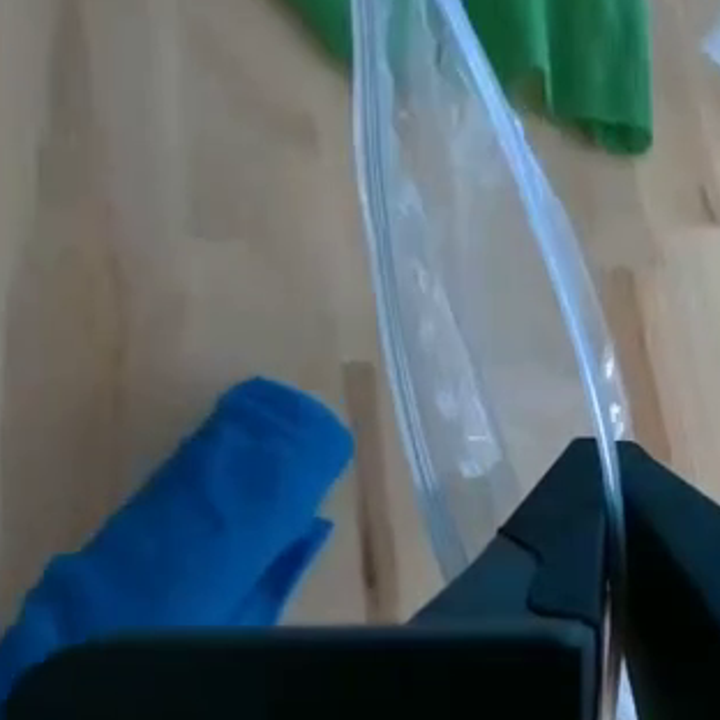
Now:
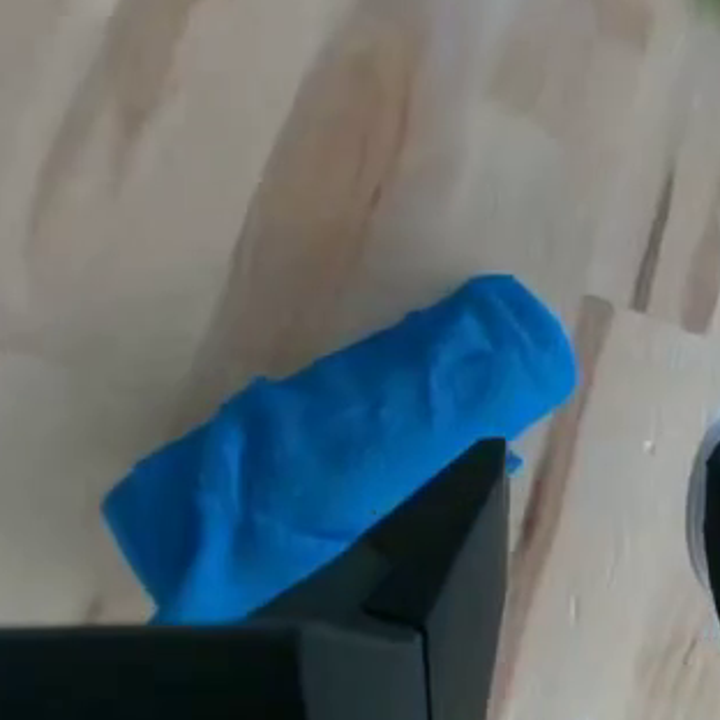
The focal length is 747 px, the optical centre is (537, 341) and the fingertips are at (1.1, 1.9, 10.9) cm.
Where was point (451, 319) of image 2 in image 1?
[213, 434]
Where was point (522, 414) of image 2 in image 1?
[312, 484]
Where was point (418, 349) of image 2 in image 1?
[192, 472]
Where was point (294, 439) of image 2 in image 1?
[102, 595]
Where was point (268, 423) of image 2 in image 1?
[75, 592]
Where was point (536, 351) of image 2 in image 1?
[299, 431]
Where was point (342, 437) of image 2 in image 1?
[146, 575]
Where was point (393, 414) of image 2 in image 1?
[186, 535]
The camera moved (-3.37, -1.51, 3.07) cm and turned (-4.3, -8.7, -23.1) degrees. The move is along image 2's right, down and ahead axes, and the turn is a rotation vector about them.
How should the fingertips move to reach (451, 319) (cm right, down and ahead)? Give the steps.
In image 1: (213, 434)
Lens distortion: small
With the camera's turn undone = (213, 434) rotated by (4.3, 8.7, 23.1) degrees = (339, 270)
Disparity in x = 339 − 451 = -112 px
Pixels from centre = 339 − 537 = -198 px
Depth = (focal length × move right − pixels from centre × move ahead) / disparity = (747 × (-3.37) − (-198) × 3.07) / (-112) = (-2517.39 − (-607.86)) / (-112) = -1909.53 / (-112) = 17.0 cm
Right of the camera = (x − centre x) × depth / focal length = (451 − 537) × 17.0 / 747 = -2.0 cm
Down from the camera = (y − centre y) × depth / focal length = (319 − 341) × 17.0 / 747 = -0.5 cm
From the fingertips = (right, down, depth) − fingertips = (-2.0, -0.5, 17.0) − (1.1, 1.9, 10.9) = (-3.1, -2.4, 6.1) cm
Would the fingertips close on that exact spot? no
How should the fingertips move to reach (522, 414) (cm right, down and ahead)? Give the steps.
In image 1: (312, 484)
Lens distortion: small
With the camera's turn undone = (312, 484) rotated by (4.3, 8.7, 23.1) degrees = (404, 351)
Disparity in x = 404 − 522 = -118 px
Pixels from centre = 404 − 537 = -133 px
Depth = (focal length × move right − pixels from centre × move ahead) / disparity = (747 × (-3.37) − (-133) × 3.07) / (-118) = (-2517.39 − (-408.31)) / (-118) = -2109.08 / (-118) = 17.9 cm
Right of the camera = (x − centre x) × depth / focal length = (522 − 537) × 17.9 / 747 = -0.4 cm
Down from the camera = (y − centre y) × depth / focal length = (414 − 341) × 17.9 / 747 = 1.7 cm
From the fingertips = (right, down, depth) − fingertips = (-0.4, 1.7, 17.9) − (1.1, 1.9, 10.9) = (-1.5, -0.2, 7.0) cm
Would the fingertips close on that exact spot? no
